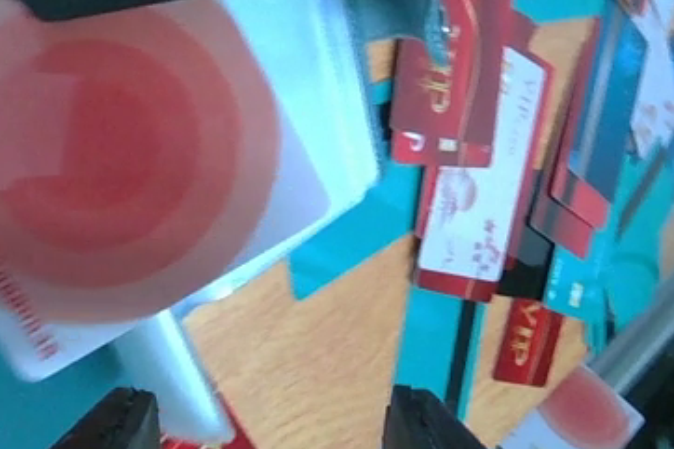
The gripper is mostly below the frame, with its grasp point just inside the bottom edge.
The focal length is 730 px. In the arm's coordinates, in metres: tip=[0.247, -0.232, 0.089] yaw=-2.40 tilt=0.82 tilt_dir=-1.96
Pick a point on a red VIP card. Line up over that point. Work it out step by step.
Red VIP card: at (535, 328)
Spot straight below the gripper: (3, 288)
Offset right in the picture: about 0.236 m
Offset up in the picture: about -0.066 m
Picture right, in the arm's axes = (cos(yaw), sin(yaw)) = (cos(-2.40), sin(-2.40)) = (-0.737, -0.675)
Picture up, in the arm's axes = (-sin(yaw), cos(yaw)) = (0.675, -0.737)
Move = offset right * picture right + offset up * picture up = 0.236 * (-0.737, -0.675) + (-0.066) * (0.675, -0.737) = (-0.218, -0.111) m
New position = tip + move = (0.247, -0.232) + (-0.218, -0.111) = (0.029, -0.343) m
Distance to move = sqrt((-0.218)^2 + (-0.111)^2) = 0.245 m
Lined up to begin with (within 0.02 m)? 0.245 >= 0.02, so no
